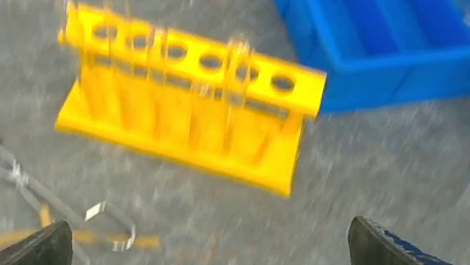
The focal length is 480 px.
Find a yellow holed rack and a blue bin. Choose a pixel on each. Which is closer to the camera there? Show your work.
Yellow holed rack: at (205, 103), depth ≈ 47.3 cm
Blue bin: at (365, 10), depth ≈ 53.4 cm
Depths: 47.3 < 53.4
Answer: yellow holed rack
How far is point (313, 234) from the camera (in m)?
0.447
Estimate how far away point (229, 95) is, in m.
0.407
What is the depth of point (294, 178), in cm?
47.1
